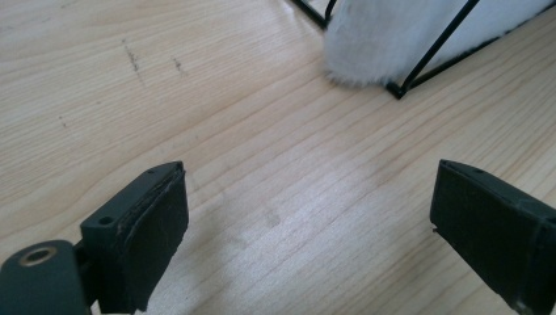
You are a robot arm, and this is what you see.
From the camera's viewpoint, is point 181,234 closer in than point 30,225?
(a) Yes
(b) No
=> a
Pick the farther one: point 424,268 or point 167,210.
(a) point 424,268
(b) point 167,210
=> a
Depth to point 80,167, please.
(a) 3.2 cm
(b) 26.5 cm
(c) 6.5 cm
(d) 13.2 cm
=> d
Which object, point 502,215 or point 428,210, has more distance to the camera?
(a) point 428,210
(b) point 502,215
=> a
